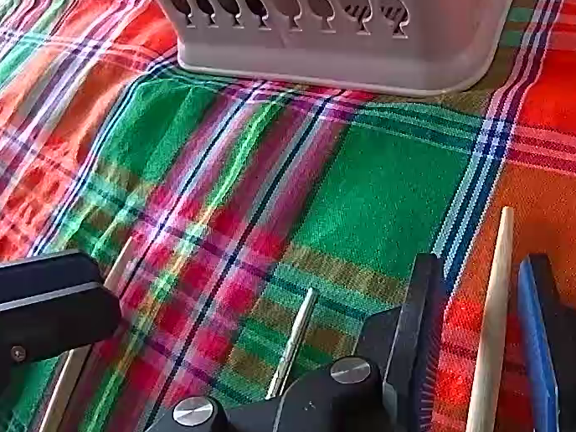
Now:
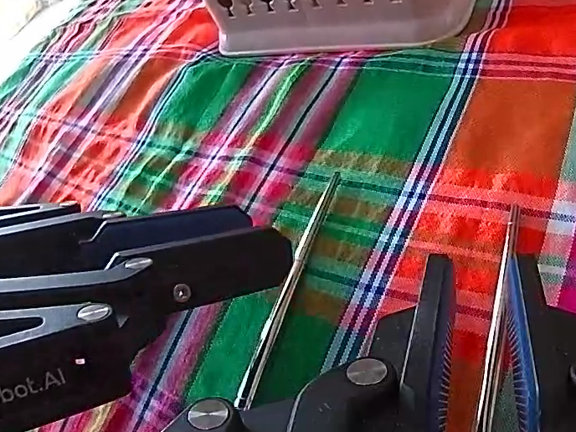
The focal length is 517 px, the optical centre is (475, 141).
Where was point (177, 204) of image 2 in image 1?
[119, 286]
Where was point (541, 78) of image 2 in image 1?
out of view
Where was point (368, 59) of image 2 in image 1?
[359, 109]
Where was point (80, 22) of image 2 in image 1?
out of view
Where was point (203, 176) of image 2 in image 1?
[149, 252]
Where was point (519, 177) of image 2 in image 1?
hidden
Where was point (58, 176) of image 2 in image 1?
out of view
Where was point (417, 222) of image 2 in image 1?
hidden
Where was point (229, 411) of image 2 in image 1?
on the gripper
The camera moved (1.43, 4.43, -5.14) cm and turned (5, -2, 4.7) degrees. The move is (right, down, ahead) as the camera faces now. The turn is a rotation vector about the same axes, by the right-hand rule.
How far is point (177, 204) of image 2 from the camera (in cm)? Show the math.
Match in image 1: (119, 286)
Lens distortion: too large to triangulate
Depth by eye ≈ 19.0 cm
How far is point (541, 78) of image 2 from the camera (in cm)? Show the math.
Match in image 1: out of view, so can't triangulate
Depth by eye ≈ 19.9 cm
